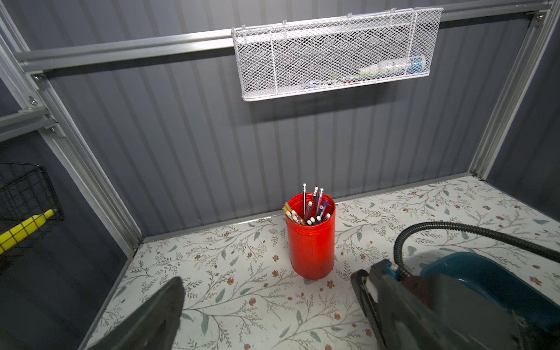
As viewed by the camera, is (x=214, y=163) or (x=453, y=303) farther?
(x=214, y=163)

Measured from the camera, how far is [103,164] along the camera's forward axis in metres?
0.52

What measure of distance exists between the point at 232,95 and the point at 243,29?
0.16 m

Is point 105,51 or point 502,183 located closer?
point 105,51

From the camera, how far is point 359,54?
38.3 cm

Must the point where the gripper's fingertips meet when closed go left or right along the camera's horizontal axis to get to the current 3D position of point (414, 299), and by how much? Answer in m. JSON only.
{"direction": "right", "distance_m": 0.053}

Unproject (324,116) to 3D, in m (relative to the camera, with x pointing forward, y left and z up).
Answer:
(0.549, -0.123, 0.153)

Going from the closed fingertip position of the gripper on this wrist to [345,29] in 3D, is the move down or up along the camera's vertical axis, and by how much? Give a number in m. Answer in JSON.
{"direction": "up", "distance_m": 0.306}

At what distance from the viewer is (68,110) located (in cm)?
45.0

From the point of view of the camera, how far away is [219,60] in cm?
44.9

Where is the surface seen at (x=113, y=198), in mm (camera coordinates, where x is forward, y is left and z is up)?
(553, 471, -62)

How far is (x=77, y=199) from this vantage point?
0.48m

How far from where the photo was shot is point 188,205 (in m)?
0.62

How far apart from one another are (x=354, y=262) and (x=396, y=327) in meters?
0.43

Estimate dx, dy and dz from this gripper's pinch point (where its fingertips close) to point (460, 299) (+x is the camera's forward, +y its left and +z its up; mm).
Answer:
(47, -131, -33)

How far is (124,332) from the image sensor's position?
63mm

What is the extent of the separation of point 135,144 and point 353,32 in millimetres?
558

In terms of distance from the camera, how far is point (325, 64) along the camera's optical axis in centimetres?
38.1

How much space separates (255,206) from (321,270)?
0.30 m

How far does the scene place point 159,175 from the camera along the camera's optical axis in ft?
1.83

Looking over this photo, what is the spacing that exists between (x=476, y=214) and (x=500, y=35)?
448mm

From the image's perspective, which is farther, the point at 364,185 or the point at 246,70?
the point at 364,185

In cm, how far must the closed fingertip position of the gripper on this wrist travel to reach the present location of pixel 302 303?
37.1

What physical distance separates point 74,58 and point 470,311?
67.4 cm

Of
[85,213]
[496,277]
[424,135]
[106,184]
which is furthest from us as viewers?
[424,135]

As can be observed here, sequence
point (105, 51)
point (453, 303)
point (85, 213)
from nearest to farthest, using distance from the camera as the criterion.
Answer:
point (453, 303) < point (105, 51) < point (85, 213)

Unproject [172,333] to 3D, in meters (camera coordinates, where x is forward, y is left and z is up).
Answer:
(0.084, 0.046, -0.064)
